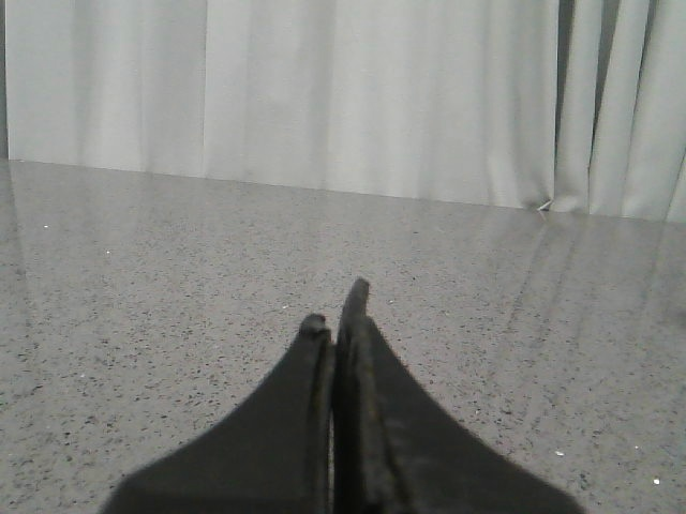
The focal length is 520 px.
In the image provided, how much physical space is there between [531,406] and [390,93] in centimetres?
54.2

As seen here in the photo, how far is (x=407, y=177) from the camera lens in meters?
0.789

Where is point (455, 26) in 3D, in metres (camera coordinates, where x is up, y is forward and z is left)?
(0.282, 0.720, -0.151)

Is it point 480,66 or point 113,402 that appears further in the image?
point 480,66

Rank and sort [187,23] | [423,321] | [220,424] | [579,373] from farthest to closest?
1. [187,23]
2. [423,321]
3. [579,373]
4. [220,424]

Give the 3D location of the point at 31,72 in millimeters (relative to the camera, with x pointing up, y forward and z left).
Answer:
(225, 739, 436)

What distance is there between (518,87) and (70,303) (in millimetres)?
622

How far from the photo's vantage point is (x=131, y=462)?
0.765 feet

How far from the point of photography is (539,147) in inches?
29.92

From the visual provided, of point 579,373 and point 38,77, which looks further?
point 38,77

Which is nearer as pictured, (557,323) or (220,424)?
(220,424)

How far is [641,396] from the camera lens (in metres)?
0.322

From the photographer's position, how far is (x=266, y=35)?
28.71 inches

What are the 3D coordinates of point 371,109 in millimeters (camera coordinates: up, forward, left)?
(179, 761, -40)

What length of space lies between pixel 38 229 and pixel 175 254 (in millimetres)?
147

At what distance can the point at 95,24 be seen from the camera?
0.721 metres

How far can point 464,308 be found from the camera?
0.423 m

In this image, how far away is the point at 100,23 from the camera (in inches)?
28.38

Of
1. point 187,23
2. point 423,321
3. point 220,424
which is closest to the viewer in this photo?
point 220,424

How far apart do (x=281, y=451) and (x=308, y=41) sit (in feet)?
2.403

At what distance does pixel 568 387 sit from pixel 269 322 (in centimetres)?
19.8

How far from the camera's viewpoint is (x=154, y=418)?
0.262 meters

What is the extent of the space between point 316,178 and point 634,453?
0.589 meters
